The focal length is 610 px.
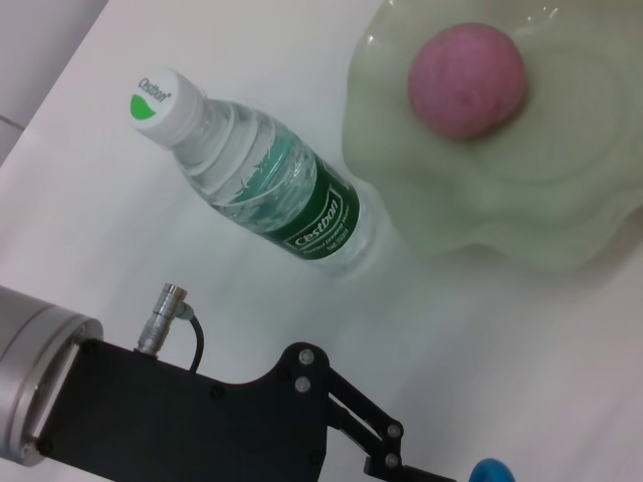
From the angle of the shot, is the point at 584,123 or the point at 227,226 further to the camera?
the point at 227,226

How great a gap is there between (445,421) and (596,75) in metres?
0.216

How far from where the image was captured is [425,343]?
35.8 centimetres

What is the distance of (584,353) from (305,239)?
0.160 meters

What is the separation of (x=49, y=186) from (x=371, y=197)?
355 mm

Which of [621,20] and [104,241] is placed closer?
[621,20]

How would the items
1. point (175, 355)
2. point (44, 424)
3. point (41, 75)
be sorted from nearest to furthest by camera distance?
point (44, 424) < point (175, 355) < point (41, 75)

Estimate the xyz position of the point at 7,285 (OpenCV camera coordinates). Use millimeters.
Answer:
(-302, 41, 578)

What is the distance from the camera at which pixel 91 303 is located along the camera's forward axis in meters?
0.512

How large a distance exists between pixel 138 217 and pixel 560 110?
34.2cm

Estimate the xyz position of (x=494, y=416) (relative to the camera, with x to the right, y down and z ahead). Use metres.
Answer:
(0.088, 0.093, 0.326)

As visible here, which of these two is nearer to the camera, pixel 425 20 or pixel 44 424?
pixel 44 424

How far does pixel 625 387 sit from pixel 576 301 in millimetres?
48

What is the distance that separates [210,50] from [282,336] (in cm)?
28.1

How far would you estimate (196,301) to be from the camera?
17.92 inches

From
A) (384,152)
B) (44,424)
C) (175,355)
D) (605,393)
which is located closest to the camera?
(44,424)

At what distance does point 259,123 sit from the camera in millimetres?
306

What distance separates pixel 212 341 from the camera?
0.436 meters

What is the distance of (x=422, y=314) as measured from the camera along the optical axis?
1.195ft

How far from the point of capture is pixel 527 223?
33.6cm

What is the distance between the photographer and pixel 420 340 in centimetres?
35.9

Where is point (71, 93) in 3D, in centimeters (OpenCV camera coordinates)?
(-26.4, -15.3, 63.2)

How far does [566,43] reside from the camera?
1.213ft
